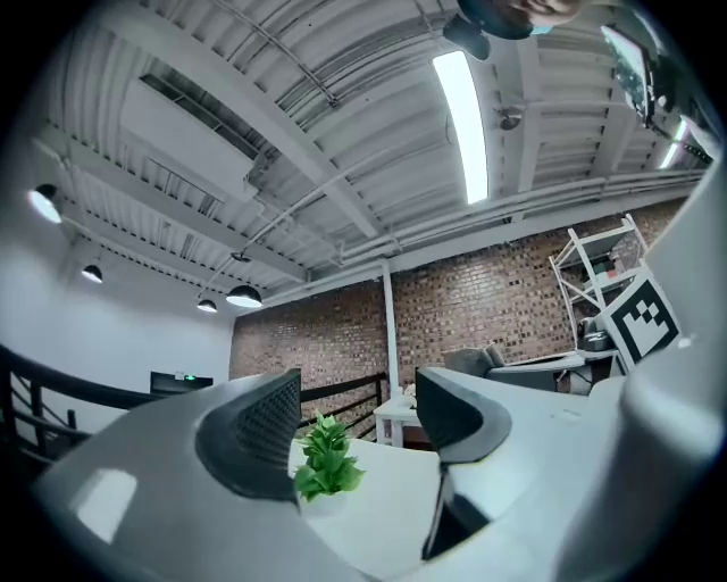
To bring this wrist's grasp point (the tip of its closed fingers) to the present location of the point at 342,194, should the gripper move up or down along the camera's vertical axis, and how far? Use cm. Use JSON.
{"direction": "up", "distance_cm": 97.9}

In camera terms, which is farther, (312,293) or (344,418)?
(312,293)

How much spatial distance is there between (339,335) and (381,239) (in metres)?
1.619

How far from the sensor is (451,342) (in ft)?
5.994

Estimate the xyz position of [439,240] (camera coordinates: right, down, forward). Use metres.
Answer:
(1.094, -0.682, 2.321)

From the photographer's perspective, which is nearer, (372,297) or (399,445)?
(399,445)

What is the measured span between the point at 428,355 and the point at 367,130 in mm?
2452

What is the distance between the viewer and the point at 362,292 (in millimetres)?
2714

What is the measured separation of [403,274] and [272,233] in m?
2.118

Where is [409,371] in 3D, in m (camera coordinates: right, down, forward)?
(0.568, 1.035, 1.958)

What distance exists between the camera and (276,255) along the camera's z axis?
9.560 feet

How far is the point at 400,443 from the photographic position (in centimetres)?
148.1

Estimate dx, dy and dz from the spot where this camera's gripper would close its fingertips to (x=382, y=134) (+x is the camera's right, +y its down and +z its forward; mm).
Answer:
(165, -1457, 1153)

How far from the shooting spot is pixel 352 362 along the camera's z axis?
2.404 m

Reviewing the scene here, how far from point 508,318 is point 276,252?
3612 mm

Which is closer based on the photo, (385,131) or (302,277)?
(385,131)

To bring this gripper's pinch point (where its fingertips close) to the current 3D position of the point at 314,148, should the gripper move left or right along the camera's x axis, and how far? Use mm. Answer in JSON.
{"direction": "left", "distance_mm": 454}

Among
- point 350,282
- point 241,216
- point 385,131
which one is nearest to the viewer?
point 385,131

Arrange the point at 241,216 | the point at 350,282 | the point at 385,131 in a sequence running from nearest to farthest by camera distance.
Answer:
the point at 385,131
the point at 241,216
the point at 350,282

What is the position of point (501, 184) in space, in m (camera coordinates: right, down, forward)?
(1.748, -1.303, 1.630)

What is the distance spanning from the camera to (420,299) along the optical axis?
219.1 cm

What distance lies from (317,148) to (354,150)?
36.0 centimetres

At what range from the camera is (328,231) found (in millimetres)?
2498

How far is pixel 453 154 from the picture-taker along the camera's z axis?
1.389 meters

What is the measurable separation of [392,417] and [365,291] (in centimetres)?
183.5

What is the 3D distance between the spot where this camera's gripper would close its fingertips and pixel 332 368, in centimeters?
277.2

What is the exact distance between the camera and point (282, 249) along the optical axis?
285.4 centimetres
